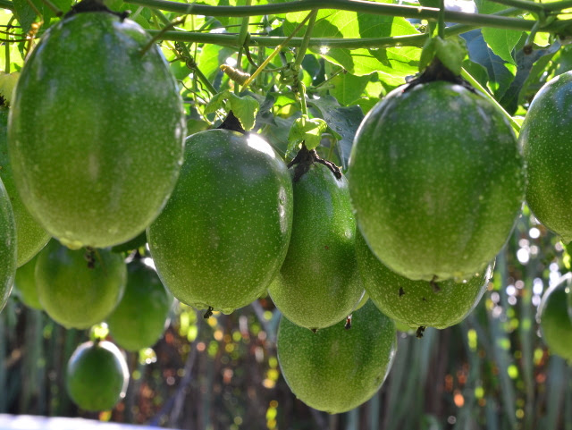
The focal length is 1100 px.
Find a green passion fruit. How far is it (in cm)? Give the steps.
Pixel: (96, 131)
Edge pixels: (92, 246), (99, 12)
Size in the image = √((99 - 92)² + (246 - 12)²) = 234 px
Physical size ≈ 7.4 cm
Depth = focal length · physical size / size in the image = 1100 · 7.4 / 234 = 34.8 cm
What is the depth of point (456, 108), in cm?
36.6
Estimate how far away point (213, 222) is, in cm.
40.7
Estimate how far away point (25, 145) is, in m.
0.35
